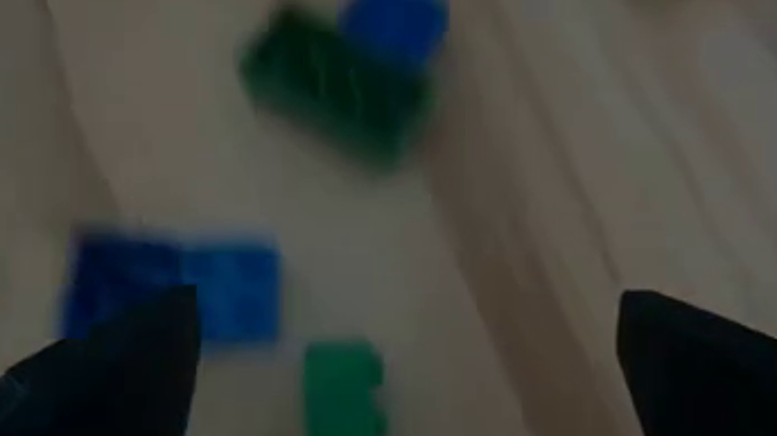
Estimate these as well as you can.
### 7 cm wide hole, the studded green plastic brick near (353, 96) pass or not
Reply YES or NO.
YES

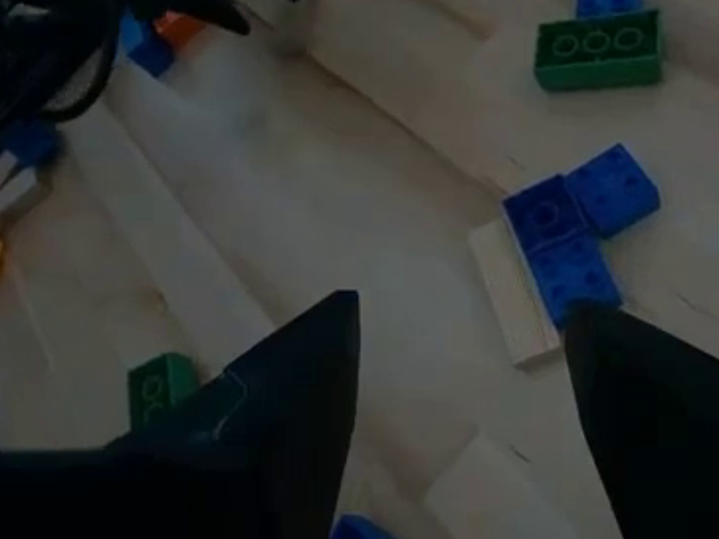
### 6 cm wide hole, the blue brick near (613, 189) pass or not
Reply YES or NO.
YES

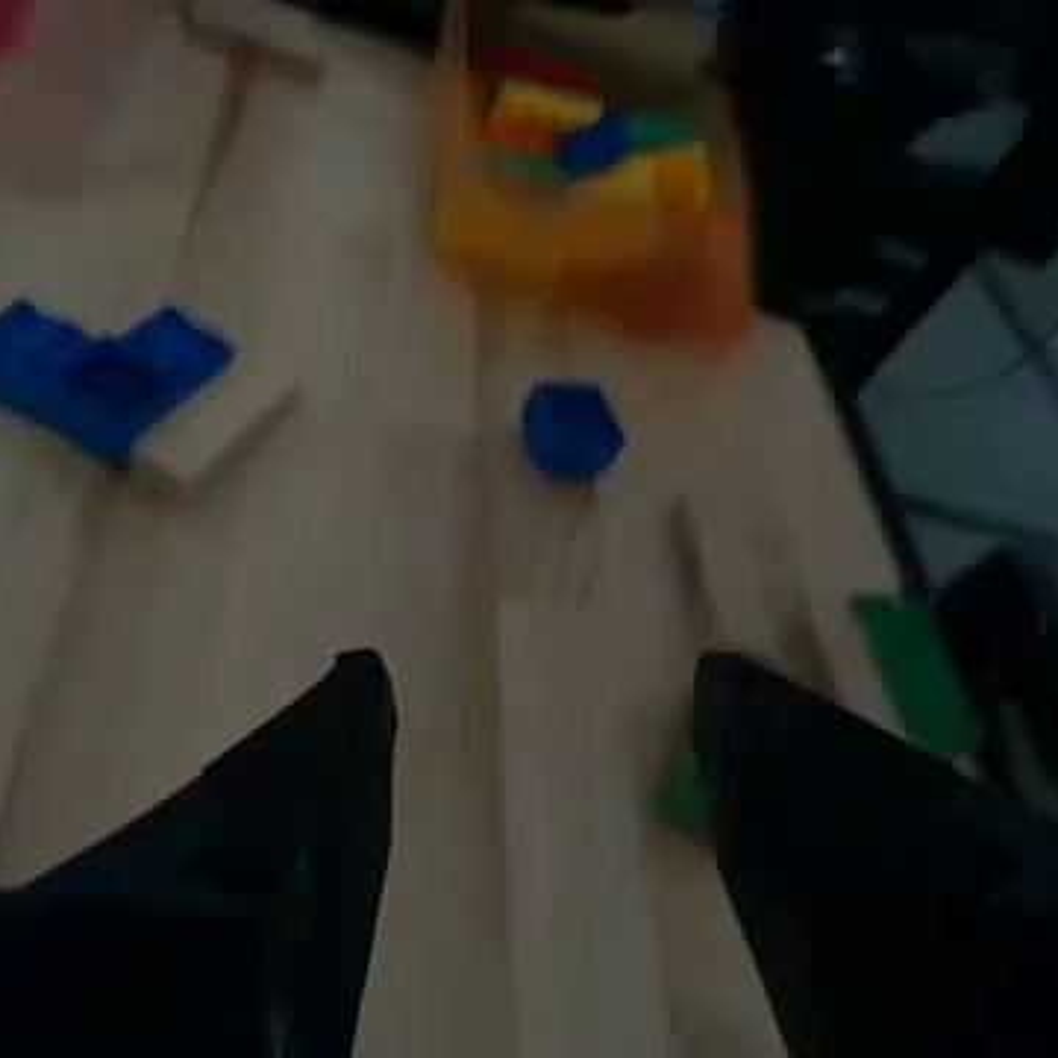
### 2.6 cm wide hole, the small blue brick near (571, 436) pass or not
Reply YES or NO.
NO

